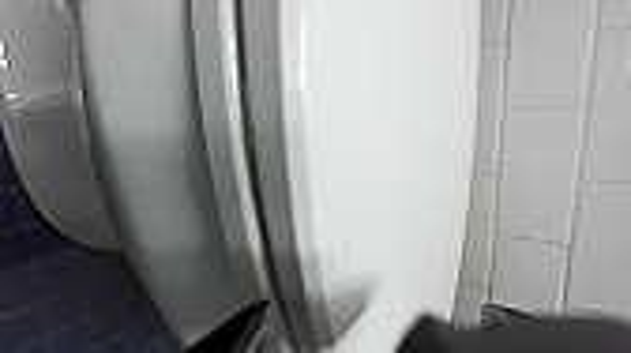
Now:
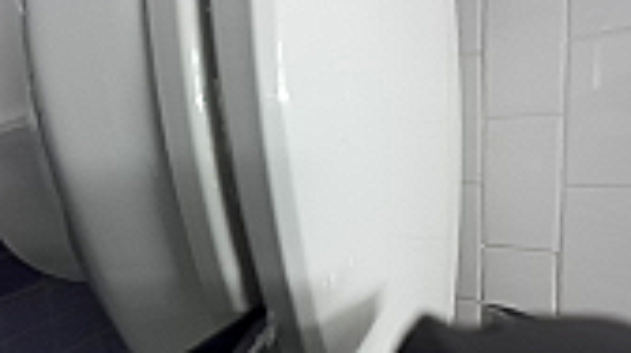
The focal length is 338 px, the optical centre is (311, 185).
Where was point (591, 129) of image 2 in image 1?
[613, 125]
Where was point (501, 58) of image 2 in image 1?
[525, 48]
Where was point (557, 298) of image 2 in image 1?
[565, 291]
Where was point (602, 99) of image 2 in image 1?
[628, 94]
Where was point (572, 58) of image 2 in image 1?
[600, 50]
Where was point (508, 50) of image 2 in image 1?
[534, 40]
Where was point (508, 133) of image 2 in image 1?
[528, 125]
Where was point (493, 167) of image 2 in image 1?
[510, 158]
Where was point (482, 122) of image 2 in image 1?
[502, 113]
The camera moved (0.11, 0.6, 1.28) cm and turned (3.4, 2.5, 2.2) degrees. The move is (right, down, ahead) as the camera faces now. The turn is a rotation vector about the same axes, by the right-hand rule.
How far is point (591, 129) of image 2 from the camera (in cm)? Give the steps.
Match in image 1: (613, 125)
Lens distortion: small
Corrected for the turn = (613, 125) rotated by (-3.4, -2.5, -2.2) degrees = (583, 137)
Parallax in x = 583 − 591 = -8 px, too small to triangulate
Estimated depth ≈ 39.1 cm
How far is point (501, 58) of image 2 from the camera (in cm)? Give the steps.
Match in image 1: (525, 48)
Lens distortion: small
Corrected for the turn = (525, 48) rotated by (-3.4, -2.5, -2.2) degrees = (496, 67)
Parallax in y = 67 − 58 = 9 px, too small to triangulate
Estimated depth ≈ 43.1 cm
